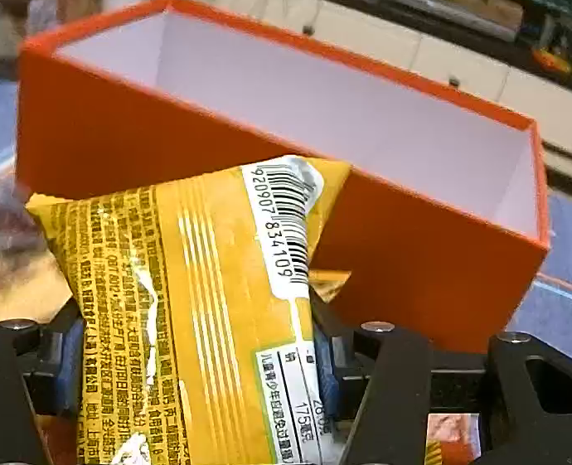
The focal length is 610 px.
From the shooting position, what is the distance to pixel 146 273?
12.0 cm

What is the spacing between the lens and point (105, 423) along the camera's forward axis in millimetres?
103

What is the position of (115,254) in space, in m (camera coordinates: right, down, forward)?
(-0.034, 0.005, 0.123)

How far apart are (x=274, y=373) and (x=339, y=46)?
153.8cm

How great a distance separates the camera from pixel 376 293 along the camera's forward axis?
0.294m

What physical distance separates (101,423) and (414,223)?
0.628ft

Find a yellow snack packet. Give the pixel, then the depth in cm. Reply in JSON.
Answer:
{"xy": [202, 298], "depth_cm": 11.7}

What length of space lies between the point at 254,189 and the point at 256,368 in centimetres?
4.0

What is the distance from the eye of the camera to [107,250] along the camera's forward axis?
12.4cm

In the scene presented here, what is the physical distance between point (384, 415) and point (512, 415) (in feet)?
0.055

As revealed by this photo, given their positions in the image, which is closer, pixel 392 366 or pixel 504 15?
pixel 392 366

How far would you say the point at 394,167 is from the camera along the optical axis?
0.438 metres

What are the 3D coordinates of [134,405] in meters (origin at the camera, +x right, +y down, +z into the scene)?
(-0.026, 0.031, 0.106)

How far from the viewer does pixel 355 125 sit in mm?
433

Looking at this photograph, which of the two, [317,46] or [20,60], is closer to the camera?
[20,60]

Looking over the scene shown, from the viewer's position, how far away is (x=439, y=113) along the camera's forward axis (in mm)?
409

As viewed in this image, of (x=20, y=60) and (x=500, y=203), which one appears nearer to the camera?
(x=20, y=60)

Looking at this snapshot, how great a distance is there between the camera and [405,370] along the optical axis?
0.087 meters

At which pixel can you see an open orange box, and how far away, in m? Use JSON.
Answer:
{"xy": [430, 240], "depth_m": 0.270}
